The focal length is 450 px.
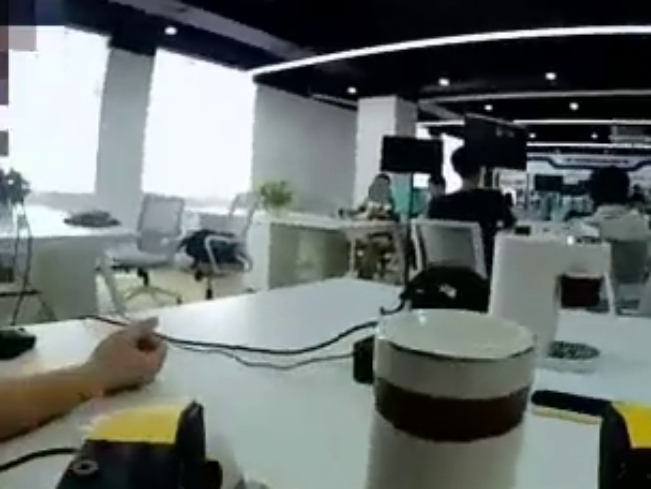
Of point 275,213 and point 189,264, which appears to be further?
point 275,213

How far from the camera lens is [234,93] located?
5.81 meters

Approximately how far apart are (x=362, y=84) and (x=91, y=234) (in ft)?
16.03

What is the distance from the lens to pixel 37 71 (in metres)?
3.64

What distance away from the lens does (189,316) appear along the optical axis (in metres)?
0.92

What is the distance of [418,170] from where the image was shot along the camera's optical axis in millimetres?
4315

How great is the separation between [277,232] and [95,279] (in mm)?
1779

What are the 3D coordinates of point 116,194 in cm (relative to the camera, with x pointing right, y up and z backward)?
(-230.3, 50.3, -456.2)

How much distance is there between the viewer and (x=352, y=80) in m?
6.11

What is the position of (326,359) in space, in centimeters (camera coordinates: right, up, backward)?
(-0.1, -18.7, -72.3)

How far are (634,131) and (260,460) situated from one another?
20.068 ft

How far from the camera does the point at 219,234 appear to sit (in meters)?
3.12

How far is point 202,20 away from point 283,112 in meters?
1.89

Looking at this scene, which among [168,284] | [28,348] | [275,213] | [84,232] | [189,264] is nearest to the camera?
[28,348]

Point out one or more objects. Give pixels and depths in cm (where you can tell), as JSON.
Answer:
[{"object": "white table", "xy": [307, 436], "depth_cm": 47.3}, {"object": "water cup", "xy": [442, 479]}, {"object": "lid", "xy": [450, 348], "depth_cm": 14.0}, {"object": "black cable", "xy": [243, 344]}]

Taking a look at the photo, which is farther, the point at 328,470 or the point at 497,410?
the point at 328,470

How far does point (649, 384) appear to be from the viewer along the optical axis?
1.756ft

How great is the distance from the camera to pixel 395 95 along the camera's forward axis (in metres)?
6.17
